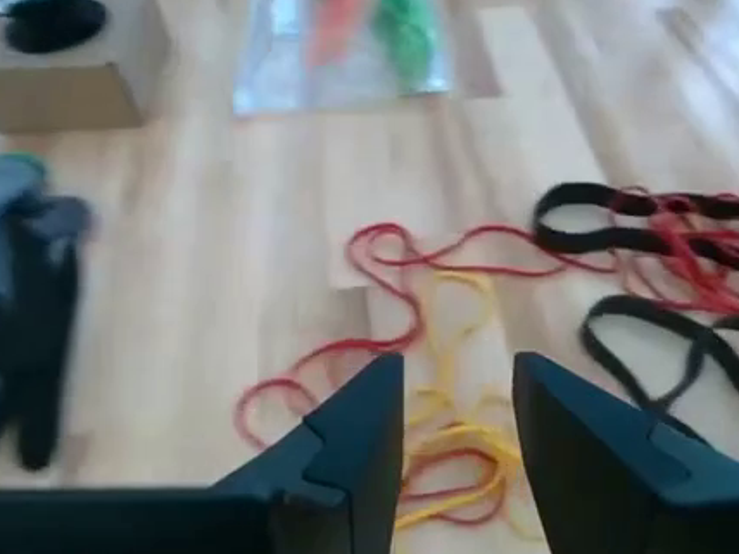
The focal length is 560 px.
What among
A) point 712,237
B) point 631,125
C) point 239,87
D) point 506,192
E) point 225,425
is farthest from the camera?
point 239,87

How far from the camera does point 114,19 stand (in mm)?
401

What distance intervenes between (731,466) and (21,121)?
46.2 cm

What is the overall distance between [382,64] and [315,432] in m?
0.40

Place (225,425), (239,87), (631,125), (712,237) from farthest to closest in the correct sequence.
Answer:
1. (239,87)
2. (631,125)
3. (712,237)
4. (225,425)

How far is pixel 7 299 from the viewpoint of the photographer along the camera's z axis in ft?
1.03

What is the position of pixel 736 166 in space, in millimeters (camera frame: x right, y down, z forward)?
(242, -73, 349)

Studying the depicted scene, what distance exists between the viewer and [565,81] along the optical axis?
1.346ft

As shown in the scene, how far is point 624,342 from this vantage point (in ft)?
0.92

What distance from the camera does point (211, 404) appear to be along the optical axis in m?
0.28

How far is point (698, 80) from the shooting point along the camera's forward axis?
1.318 ft

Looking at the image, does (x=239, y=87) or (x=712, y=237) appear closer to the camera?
(x=712, y=237)

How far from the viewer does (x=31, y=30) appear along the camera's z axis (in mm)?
373

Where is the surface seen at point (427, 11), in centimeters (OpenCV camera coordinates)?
(4.7, -21.2, 44.6)

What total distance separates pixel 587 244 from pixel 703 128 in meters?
0.15

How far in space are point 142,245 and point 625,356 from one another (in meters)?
0.28

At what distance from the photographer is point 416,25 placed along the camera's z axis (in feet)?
1.42

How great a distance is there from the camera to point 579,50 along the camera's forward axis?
17.02 inches

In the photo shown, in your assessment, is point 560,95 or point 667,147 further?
point 560,95

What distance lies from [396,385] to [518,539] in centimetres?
18.3

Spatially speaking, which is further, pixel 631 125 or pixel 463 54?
pixel 463 54

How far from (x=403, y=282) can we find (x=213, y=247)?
11.6 centimetres

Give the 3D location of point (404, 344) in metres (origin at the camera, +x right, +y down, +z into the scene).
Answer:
(0.019, 0.035, 0.292)
